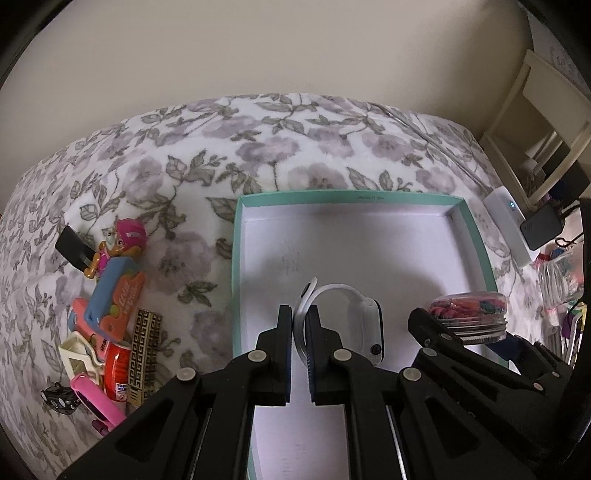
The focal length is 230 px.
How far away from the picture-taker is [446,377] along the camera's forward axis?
2.45 inches

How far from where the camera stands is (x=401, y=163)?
0.24 m

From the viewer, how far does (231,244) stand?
18.9 centimetres

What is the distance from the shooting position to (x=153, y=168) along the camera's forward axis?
0.735 ft

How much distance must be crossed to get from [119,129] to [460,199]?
0.53 meters

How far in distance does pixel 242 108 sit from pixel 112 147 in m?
0.23

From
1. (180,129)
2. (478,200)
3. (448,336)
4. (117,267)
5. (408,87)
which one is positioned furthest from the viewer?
(408,87)

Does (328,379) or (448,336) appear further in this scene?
(448,336)

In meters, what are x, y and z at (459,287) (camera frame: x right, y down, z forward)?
(0.161, 0.033, 0.177)

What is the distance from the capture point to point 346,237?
19.3 centimetres

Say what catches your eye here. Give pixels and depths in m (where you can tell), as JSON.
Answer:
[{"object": "teal-rimmed box", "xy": [347, 196], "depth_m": 0.185}, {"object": "smartwatch", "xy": [363, 317], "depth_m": 0.111}, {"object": "black toy car", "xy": [58, 397]}, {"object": "cream shelf", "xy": [535, 121]}, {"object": "jar", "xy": [467, 314], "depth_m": 0.108}]

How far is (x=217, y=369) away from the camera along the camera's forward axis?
14.7 cm

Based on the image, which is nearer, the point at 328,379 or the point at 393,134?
the point at 328,379

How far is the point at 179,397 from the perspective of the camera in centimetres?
5.3

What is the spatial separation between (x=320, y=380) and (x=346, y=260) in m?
0.13

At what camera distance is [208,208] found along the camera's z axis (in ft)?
0.67

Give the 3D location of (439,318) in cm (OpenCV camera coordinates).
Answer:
(9.1, 4.1, 11.9)

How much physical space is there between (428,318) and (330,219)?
0.12 m
